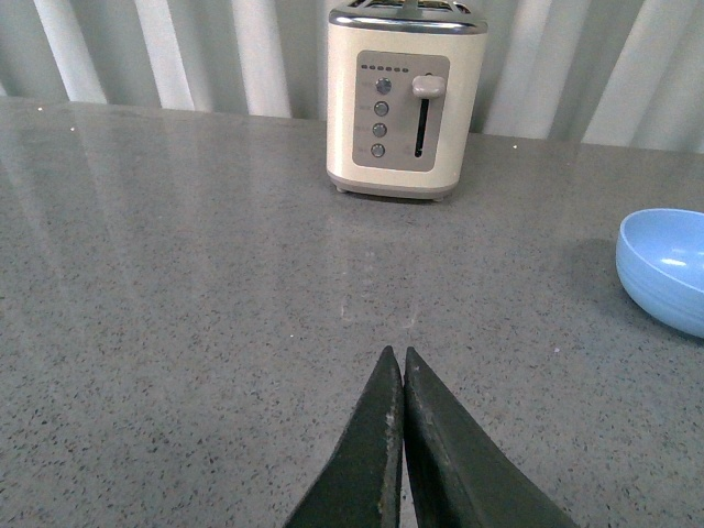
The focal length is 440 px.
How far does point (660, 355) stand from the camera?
1.002 feet

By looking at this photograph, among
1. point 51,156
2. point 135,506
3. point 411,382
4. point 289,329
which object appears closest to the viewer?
point 411,382

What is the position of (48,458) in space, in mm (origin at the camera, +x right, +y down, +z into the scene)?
(-158, 98, 227)

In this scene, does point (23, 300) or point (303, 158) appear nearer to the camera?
point (23, 300)

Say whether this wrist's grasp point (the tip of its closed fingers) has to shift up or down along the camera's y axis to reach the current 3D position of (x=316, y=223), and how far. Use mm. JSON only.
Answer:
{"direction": "up", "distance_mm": 68}

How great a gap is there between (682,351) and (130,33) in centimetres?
82.5

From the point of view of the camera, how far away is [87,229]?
16.41 inches

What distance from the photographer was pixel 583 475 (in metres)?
0.230

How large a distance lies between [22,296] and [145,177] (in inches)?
9.01

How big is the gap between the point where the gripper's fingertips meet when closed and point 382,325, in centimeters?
22.1

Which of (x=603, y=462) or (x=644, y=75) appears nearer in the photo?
(x=603, y=462)

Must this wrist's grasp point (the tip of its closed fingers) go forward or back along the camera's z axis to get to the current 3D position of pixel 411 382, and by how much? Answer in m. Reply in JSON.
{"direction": "back", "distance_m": 0.017}

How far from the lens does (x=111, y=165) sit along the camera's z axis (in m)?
0.548

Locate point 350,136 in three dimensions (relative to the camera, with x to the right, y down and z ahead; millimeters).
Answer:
(-1, -134, 439)

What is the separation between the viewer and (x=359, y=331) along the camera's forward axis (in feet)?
1.031

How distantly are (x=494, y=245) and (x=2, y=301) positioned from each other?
41.2cm

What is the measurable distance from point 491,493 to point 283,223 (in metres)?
0.396

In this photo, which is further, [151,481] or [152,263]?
[152,263]

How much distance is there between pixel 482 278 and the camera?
37.4cm

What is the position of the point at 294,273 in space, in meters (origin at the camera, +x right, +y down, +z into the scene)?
(-0.048, 0.002, 0.370)

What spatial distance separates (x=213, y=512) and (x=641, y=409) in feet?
0.829

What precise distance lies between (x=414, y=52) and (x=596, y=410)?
1.044 feet

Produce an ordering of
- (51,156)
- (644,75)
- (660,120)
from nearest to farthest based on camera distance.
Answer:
(51,156), (644,75), (660,120)

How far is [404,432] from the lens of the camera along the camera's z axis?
3.38 inches

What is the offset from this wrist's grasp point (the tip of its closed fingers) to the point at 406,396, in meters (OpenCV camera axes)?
(0.001, 0.003, -0.018)

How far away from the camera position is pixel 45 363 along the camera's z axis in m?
0.278

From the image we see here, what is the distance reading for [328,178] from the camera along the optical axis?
1.755 ft
